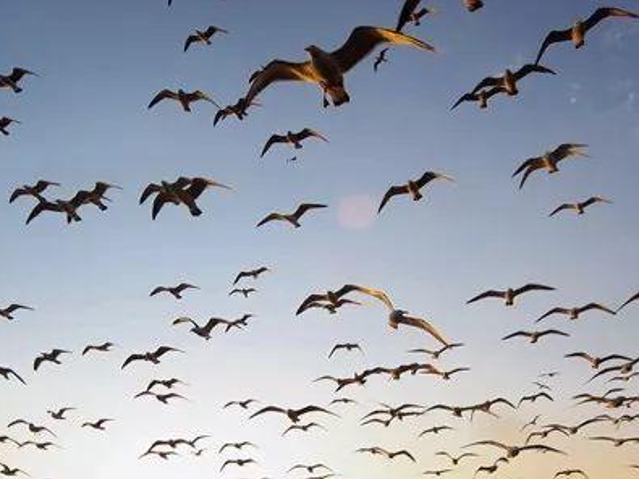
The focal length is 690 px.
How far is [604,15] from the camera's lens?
9.53 metres

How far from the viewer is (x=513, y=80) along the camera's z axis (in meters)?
10.8

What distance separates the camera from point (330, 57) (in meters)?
5.66

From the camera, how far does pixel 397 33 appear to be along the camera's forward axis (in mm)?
5171
